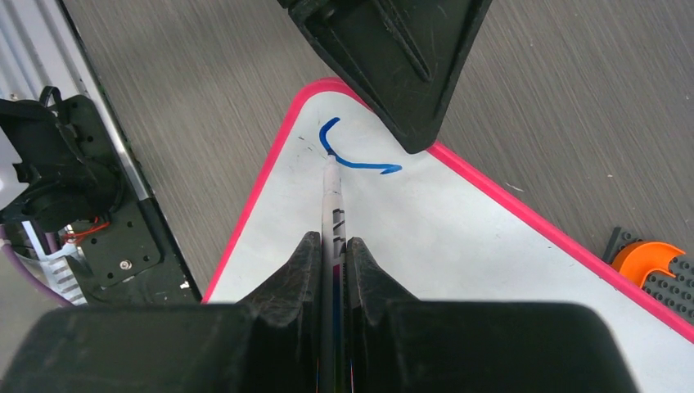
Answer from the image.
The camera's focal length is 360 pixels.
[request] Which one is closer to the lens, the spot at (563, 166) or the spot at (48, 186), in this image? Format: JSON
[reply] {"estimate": "spot at (48, 186)"}
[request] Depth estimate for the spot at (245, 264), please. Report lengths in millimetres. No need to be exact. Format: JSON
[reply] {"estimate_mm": 273}
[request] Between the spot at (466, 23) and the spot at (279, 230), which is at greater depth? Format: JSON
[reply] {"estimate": "spot at (279, 230)"}
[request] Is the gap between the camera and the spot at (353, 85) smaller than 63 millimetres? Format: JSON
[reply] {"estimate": false}
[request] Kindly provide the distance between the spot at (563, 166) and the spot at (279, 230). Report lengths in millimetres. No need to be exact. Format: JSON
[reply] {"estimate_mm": 366}
